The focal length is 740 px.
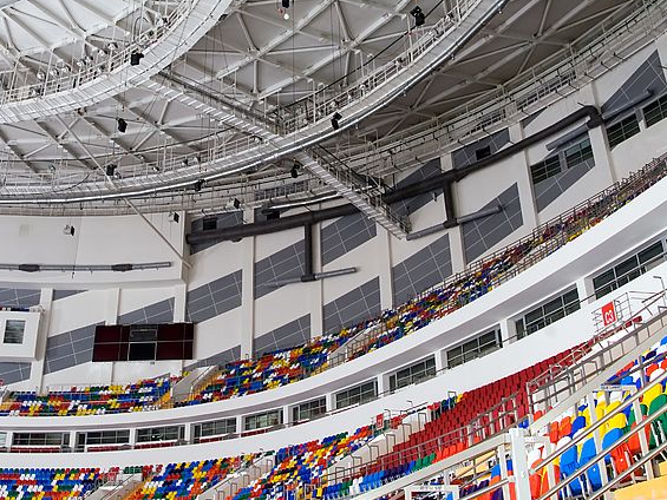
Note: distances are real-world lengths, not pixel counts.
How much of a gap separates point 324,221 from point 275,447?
1089cm

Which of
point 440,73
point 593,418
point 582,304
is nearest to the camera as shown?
point 593,418

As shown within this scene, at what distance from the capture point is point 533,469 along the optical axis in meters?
6.02

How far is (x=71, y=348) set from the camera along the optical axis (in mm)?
36581

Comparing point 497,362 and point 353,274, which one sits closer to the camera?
point 497,362

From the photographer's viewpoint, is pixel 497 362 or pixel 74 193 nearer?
pixel 497 362

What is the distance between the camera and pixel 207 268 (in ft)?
121

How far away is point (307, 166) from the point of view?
28.3 metres

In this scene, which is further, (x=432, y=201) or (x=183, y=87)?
(x=432, y=201)

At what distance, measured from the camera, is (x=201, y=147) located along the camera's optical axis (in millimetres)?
32649

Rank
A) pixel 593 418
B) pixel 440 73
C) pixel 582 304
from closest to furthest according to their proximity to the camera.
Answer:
pixel 593 418
pixel 582 304
pixel 440 73

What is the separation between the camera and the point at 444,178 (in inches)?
1219

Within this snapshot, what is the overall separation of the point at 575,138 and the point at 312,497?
1517cm

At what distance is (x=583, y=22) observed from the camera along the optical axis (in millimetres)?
26521

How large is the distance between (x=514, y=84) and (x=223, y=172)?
1178 cm

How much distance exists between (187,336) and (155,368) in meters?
2.17

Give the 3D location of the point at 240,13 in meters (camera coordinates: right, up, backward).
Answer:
(-3.10, 7.85, -24.29)

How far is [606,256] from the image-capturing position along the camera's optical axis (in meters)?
20.7

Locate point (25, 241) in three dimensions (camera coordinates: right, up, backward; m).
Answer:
(-16.13, 0.45, -37.73)

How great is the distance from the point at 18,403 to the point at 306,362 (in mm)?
14517

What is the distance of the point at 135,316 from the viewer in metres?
37.0

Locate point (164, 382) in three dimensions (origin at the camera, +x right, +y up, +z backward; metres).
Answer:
(-7.98, -6.27, -34.79)

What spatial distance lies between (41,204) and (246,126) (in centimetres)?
1607
